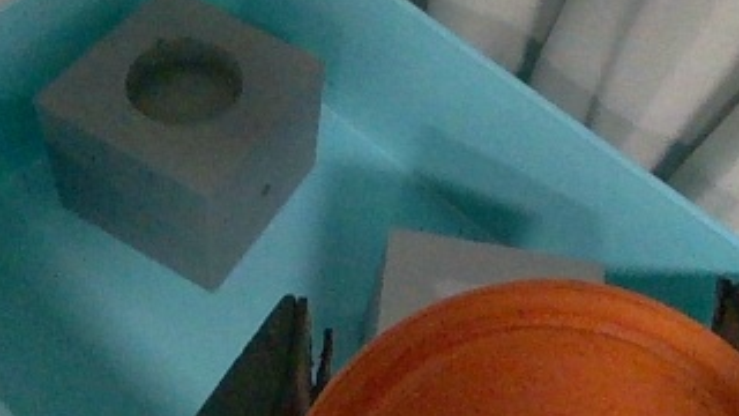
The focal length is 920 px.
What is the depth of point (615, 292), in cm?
7.5
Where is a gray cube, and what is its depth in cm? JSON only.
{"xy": [181, 128], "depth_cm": 38.7}
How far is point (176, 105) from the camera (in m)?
0.402
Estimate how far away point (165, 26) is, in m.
0.420
